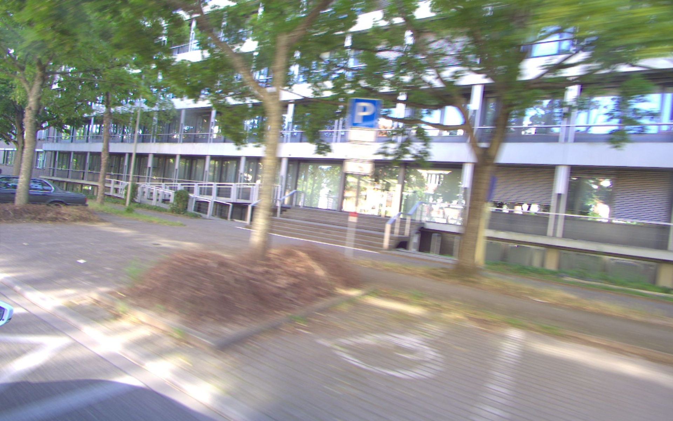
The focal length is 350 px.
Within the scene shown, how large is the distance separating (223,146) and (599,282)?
74.9 ft

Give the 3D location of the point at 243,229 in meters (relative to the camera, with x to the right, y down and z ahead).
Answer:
(-4.44, 0.44, 16.22)

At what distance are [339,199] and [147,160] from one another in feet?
70.9

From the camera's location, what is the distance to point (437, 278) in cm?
812

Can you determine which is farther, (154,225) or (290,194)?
(290,194)

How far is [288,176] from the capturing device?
23401mm

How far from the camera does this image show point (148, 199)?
2625cm

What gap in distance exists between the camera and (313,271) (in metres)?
5.97

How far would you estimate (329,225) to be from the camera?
17.2 metres

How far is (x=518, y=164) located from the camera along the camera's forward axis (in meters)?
15.1

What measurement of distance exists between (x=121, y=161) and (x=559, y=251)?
3774cm

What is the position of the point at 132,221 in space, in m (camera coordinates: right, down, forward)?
(-8.37, 0.06, 14.07)

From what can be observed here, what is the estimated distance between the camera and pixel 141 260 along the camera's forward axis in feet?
22.8

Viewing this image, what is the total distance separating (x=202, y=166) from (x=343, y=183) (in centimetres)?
1522

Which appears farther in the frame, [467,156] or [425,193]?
[425,193]

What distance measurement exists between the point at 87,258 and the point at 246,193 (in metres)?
18.7

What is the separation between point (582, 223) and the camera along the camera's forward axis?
48.6 feet

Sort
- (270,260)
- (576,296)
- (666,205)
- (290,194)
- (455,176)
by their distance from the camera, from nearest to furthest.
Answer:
(270,260) < (576,296) < (666,205) < (455,176) < (290,194)

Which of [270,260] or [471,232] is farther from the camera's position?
[471,232]

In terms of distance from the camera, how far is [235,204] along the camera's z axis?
22697 millimetres

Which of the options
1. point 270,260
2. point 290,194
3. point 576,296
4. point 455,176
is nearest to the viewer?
point 270,260

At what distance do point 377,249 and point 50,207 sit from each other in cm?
1261

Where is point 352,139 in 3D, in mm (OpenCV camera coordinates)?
(286, -1582, 7106)
